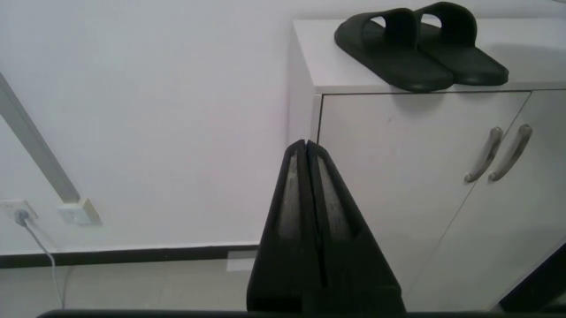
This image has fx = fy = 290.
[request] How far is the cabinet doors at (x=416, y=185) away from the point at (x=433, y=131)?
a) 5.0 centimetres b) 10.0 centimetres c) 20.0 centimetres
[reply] b
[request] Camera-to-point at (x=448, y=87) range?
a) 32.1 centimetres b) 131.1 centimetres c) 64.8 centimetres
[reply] a
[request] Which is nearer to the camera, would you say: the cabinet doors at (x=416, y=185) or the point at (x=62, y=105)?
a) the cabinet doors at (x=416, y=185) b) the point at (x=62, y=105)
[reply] a
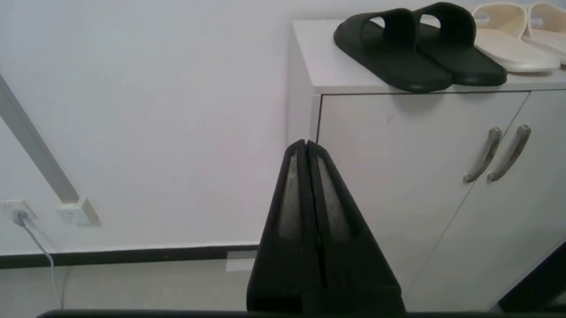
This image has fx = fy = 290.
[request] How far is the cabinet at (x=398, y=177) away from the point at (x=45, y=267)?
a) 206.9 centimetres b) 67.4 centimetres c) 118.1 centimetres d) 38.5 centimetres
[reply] c
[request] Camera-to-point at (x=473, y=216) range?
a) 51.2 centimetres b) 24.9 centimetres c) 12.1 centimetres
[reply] a
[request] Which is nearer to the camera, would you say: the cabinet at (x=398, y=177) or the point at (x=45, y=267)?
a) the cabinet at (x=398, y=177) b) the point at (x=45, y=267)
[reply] a
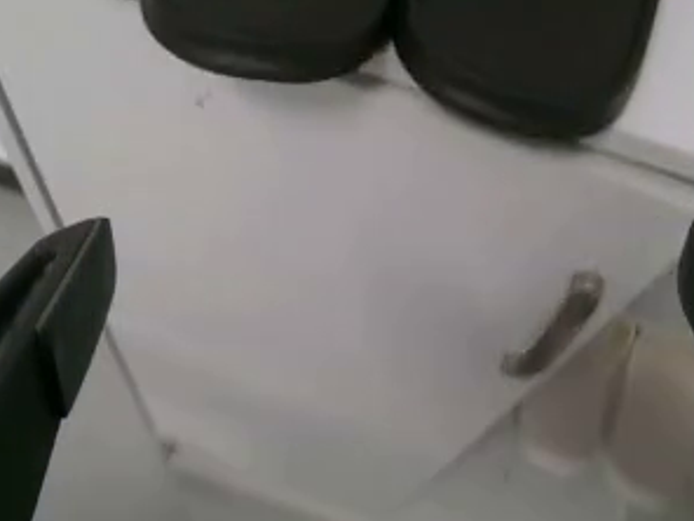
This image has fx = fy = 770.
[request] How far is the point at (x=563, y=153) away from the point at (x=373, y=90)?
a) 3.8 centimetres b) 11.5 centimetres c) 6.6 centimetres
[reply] c
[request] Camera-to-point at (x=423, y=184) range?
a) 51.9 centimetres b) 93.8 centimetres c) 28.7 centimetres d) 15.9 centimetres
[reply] c
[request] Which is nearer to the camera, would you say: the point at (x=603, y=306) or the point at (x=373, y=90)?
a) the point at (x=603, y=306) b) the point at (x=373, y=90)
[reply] b
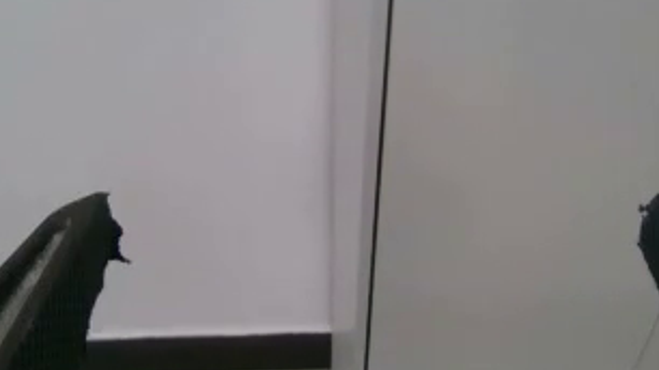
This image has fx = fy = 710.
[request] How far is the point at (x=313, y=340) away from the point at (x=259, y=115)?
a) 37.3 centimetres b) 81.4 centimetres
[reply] a
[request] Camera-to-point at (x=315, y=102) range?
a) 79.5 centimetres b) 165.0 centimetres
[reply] a
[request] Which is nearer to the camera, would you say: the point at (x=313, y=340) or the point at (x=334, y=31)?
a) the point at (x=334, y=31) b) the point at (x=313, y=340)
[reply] a
